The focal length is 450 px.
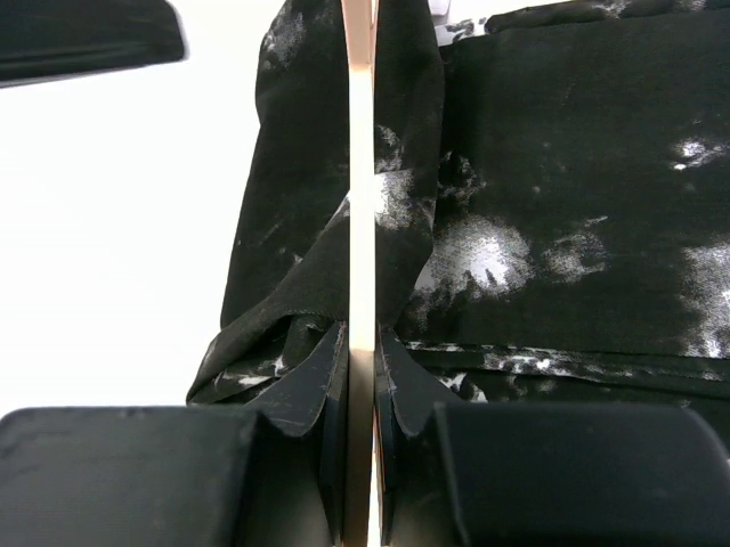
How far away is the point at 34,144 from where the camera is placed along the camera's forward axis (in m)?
0.376

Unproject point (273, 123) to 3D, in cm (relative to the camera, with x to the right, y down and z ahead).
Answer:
(-5.1, -8.6, 26.1)

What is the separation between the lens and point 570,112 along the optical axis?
0.712 ft

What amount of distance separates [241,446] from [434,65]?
20.6cm

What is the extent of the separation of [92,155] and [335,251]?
0.912ft

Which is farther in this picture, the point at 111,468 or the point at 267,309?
the point at 267,309

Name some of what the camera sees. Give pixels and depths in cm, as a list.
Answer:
- thin bar (361, 171): 12.8 cm

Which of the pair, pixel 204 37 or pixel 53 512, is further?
pixel 204 37

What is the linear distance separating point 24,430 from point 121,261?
1.060ft

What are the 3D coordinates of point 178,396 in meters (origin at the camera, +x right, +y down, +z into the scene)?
(-0.116, 0.079, 0.283)

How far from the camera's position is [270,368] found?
0.637 feet

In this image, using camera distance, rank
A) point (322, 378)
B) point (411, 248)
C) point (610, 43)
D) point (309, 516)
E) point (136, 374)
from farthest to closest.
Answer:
point (136, 374), point (610, 43), point (411, 248), point (322, 378), point (309, 516)

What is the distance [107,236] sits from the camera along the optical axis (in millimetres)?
330

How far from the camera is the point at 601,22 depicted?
0.711 ft

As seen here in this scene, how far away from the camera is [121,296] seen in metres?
0.314

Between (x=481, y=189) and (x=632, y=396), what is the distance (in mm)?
112

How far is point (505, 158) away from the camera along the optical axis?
0.221 meters

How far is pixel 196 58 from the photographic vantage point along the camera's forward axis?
33.7 centimetres
